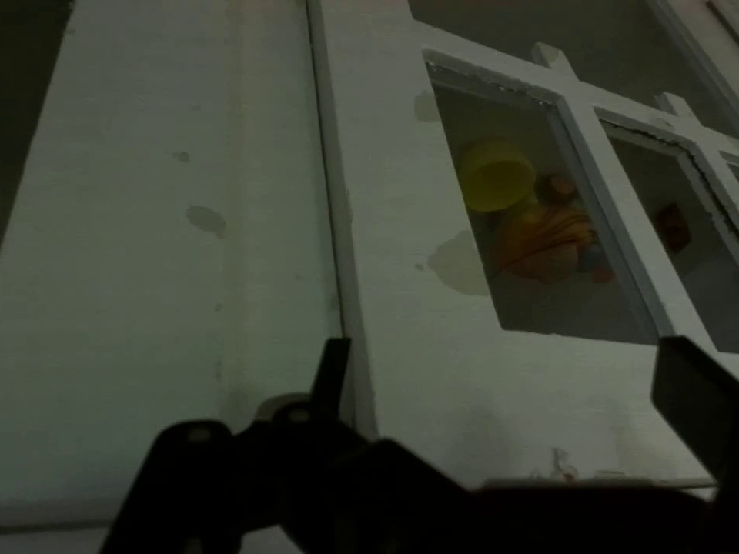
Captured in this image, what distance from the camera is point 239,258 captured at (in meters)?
0.206

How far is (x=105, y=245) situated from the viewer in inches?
6.83

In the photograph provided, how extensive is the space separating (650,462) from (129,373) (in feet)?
0.591

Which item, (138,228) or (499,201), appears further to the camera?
(499,201)

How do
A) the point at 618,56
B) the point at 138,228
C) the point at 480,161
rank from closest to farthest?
the point at 138,228, the point at 480,161, the point at 618,56

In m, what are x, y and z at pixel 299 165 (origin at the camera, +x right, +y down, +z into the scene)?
(-0.030, -0.048, 0.247)

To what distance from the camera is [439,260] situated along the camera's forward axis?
22.1cm

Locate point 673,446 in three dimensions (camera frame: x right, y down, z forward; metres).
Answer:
(0.118, 0.066, 0.213)

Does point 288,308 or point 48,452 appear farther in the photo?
point 288,308

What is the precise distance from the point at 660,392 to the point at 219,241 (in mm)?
142

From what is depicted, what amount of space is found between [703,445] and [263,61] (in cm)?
24.3

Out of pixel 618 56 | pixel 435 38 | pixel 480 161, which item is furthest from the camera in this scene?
pixel 618 56

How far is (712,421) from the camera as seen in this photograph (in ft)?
0.417

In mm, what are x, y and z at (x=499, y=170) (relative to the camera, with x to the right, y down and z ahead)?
(95, -78, 411)

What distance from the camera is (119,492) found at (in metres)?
0.141

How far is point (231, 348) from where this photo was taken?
186 mm

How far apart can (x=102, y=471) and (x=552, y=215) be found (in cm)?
38.0

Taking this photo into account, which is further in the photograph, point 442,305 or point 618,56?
point 618,56

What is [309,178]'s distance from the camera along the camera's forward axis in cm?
24.6

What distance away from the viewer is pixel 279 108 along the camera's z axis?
262mm

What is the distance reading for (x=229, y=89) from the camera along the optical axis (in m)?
0.232

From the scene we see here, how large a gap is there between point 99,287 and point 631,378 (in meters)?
0.197

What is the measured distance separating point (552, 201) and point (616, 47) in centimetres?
39.2
